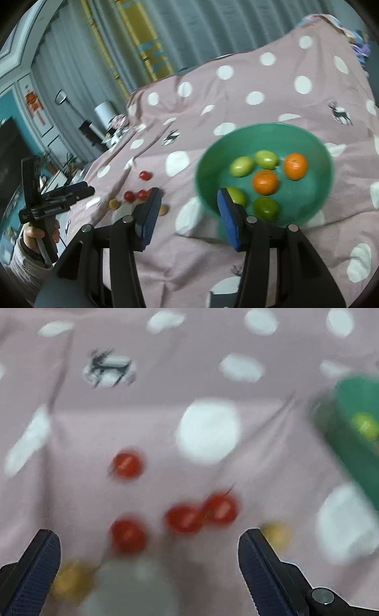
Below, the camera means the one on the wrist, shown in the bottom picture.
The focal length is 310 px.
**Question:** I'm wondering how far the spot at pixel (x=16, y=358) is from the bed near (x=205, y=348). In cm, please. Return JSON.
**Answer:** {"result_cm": 29.8}

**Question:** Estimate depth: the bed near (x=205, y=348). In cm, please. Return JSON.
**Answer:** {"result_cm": 48.7}

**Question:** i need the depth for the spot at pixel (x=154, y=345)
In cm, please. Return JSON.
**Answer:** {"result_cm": 47.4}

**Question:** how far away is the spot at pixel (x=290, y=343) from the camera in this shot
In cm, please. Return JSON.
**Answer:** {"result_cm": 56.0}

